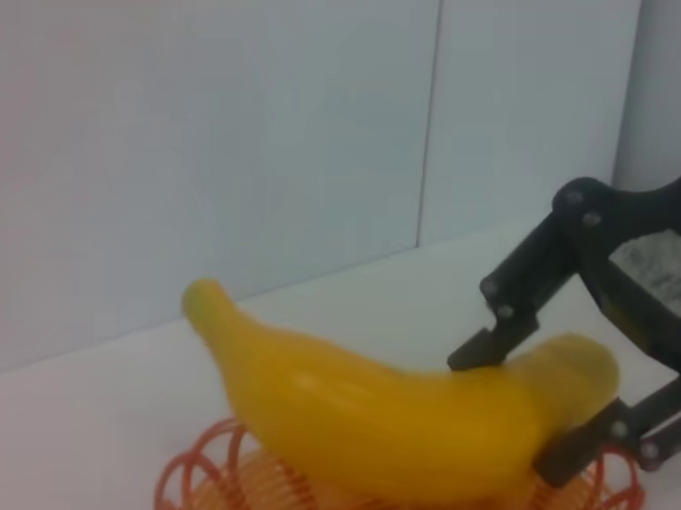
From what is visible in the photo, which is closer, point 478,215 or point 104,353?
point 104,353

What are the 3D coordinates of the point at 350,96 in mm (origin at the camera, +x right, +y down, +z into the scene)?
(8, -115, 578)

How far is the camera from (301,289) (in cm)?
58.4

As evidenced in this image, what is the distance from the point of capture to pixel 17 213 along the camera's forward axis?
41.3 cm

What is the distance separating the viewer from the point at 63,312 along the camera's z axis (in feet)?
1.478

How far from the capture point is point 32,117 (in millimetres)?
405

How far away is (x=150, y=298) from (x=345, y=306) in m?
0.137

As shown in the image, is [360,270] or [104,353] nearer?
[104,353]

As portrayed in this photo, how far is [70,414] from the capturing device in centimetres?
39.7

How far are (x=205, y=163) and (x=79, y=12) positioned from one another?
0.121 m

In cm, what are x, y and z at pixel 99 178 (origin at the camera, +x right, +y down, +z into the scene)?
(-13.5, -4.3, 44.3)

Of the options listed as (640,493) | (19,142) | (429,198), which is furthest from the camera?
(429,198)

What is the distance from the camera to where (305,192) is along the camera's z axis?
22.43 inches

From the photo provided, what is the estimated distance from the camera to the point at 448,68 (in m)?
0.656

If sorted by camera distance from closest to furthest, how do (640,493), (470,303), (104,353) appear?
(640,493)
(104,353)
(470,303)

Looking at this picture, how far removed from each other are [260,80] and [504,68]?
0.959 feet

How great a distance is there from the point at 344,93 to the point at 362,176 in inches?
2.77

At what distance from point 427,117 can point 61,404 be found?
37.6 centimetres

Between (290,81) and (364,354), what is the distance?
0.616 ft

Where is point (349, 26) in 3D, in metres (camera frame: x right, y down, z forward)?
(0.006, -0.160, 0.557)

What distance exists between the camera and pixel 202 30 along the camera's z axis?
467 mm

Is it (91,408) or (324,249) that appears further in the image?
(324,249)

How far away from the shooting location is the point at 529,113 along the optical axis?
77.1cm
